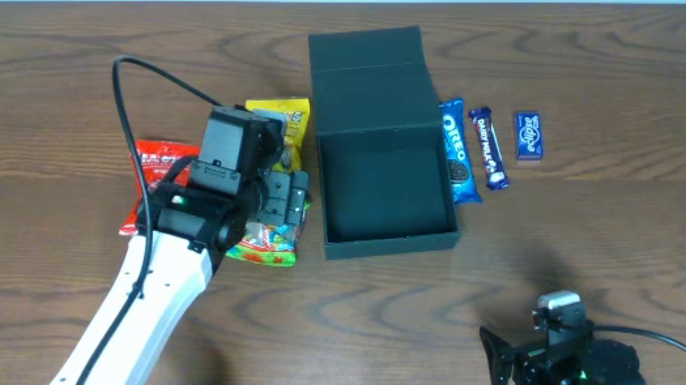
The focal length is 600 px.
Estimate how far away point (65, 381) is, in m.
0.423
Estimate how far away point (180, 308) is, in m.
0.503
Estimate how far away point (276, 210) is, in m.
0.696
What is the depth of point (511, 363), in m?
0.723
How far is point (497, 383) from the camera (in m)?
0.741
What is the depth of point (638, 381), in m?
0.580
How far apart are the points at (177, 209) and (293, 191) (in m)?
0.210
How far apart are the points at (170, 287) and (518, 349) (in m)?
0.428
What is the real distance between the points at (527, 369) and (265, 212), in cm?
36.1
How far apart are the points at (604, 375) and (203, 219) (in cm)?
41.6
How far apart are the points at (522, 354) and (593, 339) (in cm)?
9.9
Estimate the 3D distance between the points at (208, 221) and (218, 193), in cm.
6.3
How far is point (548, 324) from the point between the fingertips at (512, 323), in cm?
5.0
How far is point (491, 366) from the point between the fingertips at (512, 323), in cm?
7.7
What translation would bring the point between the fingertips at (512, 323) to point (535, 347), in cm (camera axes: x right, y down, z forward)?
0.3, 1.3, -9.2
